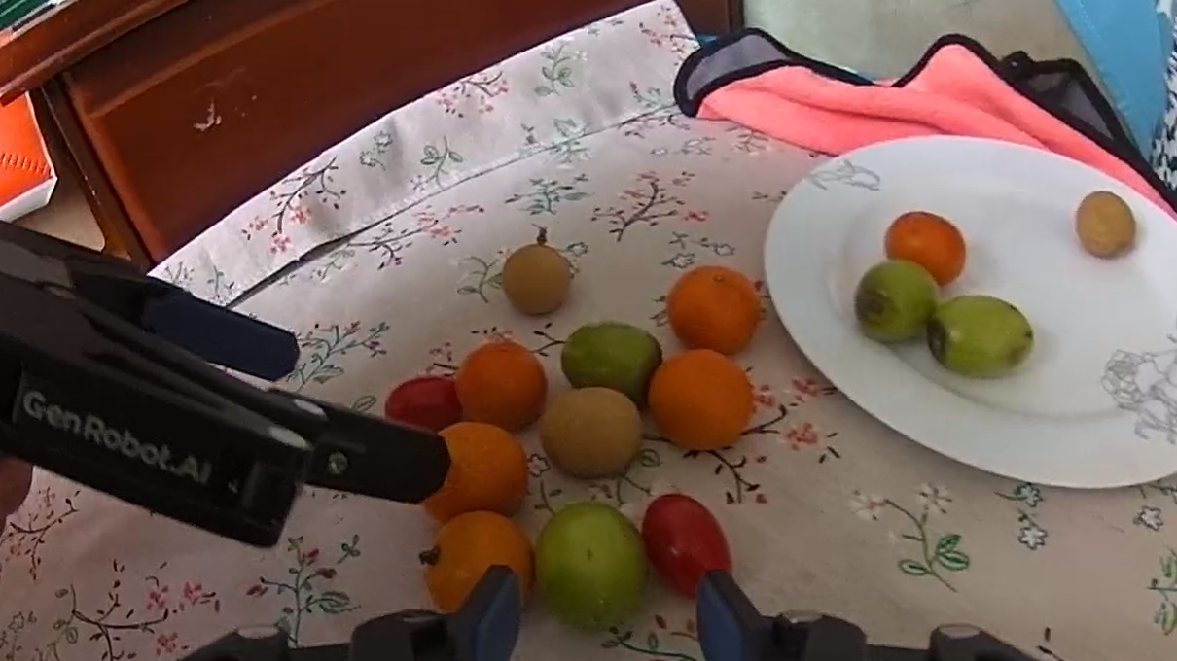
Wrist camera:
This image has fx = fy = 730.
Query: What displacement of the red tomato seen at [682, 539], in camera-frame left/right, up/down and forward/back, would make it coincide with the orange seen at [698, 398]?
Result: right 0.8 centimetres, up 3.7 centimetres, forward 2.7 centimetres
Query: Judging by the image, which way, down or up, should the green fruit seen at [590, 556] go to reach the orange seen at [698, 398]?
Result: up
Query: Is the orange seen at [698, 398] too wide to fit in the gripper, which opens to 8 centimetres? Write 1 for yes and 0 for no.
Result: 0
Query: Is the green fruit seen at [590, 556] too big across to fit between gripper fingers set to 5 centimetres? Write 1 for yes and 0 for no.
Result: 0
